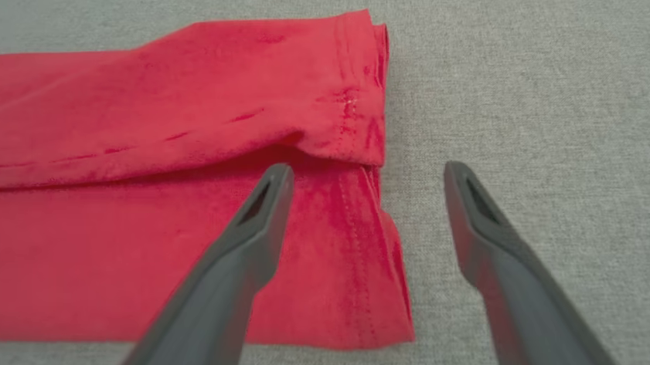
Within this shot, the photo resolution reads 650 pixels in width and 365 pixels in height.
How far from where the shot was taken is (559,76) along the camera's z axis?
18.0cm

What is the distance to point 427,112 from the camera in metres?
0.178

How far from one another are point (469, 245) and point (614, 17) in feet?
0.680

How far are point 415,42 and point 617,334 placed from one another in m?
0.159

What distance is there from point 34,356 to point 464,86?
0.693 ft

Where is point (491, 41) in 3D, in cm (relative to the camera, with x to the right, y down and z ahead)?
(9.2, -7.7, 19.7)

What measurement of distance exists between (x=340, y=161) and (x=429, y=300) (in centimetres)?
6.1

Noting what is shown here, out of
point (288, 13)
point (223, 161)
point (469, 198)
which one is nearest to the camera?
point (469, 198)

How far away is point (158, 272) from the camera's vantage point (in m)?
0.153

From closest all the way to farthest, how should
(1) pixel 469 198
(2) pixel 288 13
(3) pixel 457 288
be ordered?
(1) pixel 469 198 → (3) pixel 457 288 → (2) pixel 288 13

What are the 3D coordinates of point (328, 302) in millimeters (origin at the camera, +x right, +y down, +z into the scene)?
(2, 41, 136)

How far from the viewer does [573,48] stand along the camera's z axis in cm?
18.8

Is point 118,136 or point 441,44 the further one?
point 441,44

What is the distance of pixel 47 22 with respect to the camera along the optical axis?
10.39 inches

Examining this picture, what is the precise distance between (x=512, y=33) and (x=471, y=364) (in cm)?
16.9

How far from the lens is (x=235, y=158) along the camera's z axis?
0.551ft

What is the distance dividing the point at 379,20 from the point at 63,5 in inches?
9.12

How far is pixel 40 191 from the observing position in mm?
175

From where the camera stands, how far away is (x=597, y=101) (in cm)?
16.9

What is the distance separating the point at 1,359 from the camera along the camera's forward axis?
152 mm

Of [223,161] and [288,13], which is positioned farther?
[288,13]

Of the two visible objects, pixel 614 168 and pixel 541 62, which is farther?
pixel 541 62

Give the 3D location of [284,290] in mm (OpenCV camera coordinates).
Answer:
(-14, 38, 141)
